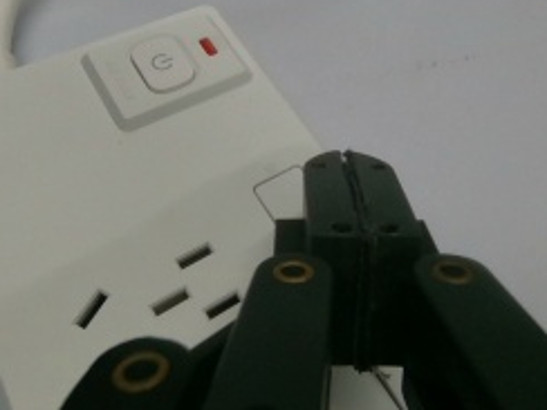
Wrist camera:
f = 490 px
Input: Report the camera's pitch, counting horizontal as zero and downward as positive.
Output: About 64°
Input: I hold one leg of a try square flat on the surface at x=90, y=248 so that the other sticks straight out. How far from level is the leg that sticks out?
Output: About 90°
